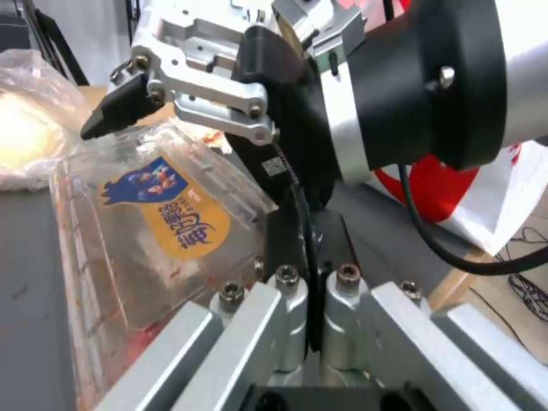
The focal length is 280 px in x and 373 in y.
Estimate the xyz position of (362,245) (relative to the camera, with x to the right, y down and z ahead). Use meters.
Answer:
(0.079, 0.025, 0.244)

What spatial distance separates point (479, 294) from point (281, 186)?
152.9 centimetres

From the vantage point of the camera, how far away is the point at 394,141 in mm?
118

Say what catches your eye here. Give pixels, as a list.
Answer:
- box (165, 228)

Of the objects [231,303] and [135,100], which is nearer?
[231,303]

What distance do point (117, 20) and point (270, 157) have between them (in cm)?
303.3

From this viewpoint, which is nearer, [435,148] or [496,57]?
[496,57]

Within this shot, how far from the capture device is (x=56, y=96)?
259mm

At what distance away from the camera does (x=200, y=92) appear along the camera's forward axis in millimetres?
107

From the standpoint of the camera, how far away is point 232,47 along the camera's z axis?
12.9 cm

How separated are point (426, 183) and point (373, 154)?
168 millimetres

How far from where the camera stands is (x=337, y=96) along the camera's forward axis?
0.116 m

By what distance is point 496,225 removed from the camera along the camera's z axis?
0.239 meters

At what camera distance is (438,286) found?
0.707ft

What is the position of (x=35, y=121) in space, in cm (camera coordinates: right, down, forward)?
(-21.1, -5.7, 24.4)

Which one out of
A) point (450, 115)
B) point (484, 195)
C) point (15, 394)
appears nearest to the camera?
point (450, 115)

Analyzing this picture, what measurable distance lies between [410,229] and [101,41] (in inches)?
119.35

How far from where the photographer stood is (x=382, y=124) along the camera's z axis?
0.115 m
